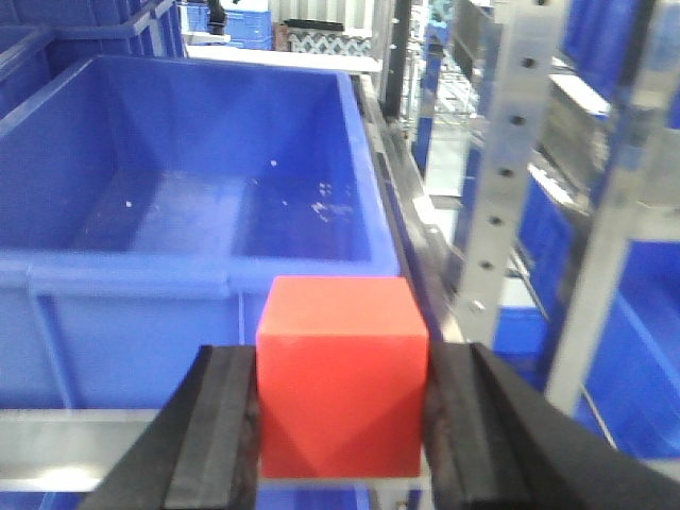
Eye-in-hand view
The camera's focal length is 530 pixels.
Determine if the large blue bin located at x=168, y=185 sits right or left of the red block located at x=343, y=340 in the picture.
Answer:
Left
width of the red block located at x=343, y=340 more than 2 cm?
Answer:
Yep
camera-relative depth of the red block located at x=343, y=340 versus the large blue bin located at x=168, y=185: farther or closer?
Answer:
Closer
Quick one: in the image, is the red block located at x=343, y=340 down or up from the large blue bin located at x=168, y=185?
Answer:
Down
